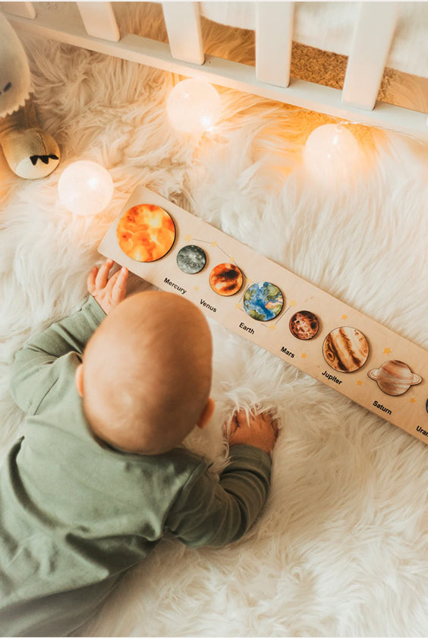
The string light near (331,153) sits 88.1 centimetres from the camera.
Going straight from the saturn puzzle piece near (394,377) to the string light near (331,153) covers 26.3 centimetres.
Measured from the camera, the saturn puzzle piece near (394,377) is 86.8 centimetres away.
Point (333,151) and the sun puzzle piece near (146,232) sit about 23.5 centimetres from each other.
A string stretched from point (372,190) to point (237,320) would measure 21.5 centimetres.
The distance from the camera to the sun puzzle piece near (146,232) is 91.3 centimetres.
